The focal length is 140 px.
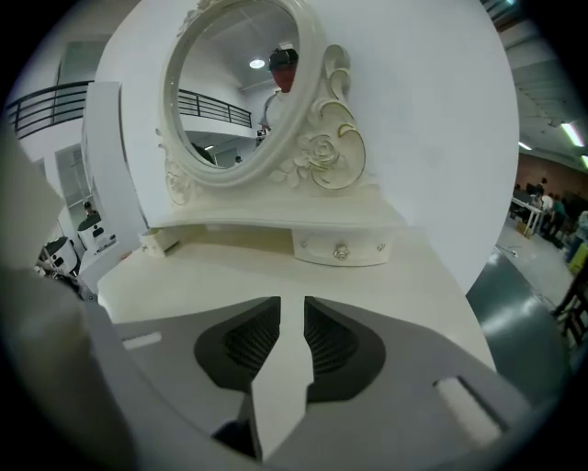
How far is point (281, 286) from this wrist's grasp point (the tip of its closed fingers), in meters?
0.115

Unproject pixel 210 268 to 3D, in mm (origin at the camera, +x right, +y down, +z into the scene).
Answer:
(-184, 78, 274)

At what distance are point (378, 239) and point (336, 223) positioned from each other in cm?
7.5

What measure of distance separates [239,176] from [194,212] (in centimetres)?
19.0

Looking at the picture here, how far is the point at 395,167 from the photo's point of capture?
24.2 centimetres

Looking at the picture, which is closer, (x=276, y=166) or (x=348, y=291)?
(x=348, y=291)

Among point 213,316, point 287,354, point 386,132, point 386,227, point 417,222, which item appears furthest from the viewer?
point 417,222

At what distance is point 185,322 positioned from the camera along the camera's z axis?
0.166 feet

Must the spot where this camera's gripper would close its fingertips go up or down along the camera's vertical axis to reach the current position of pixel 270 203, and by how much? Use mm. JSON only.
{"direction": "up", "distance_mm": 119}

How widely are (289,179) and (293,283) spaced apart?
22.1 cm

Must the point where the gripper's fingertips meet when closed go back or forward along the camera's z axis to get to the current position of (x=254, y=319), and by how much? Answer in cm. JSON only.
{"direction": "back", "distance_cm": 4.0}

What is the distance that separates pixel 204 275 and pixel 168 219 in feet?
0.880

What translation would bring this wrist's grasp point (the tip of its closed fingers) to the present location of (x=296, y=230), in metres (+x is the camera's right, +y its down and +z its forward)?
(0.010, -0.057, 0.125)

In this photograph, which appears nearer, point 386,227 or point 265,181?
point 386,227

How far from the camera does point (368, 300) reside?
6.69 inches

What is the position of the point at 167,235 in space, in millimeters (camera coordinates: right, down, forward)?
(-386, 10, 335)

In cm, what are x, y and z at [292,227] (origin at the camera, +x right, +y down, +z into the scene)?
(-0.3, -0.8, 20.7)

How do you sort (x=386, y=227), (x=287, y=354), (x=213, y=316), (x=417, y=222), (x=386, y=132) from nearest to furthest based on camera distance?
(x=213, y=316) → (x=287, y=354) → (x=386, y=227) → (x=386, y=132) → (x=417, y=222)

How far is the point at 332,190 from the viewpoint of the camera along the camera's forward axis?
290 millimetres

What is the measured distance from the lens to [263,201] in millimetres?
330

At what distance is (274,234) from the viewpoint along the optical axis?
0.367 metres

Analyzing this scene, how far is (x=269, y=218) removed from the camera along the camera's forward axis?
230 millimetres

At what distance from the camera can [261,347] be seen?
2.85 inches

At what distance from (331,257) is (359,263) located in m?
0.051

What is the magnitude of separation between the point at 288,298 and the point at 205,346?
165 mm

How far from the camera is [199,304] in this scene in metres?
0.191

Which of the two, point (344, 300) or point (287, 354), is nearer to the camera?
point (287, 354)
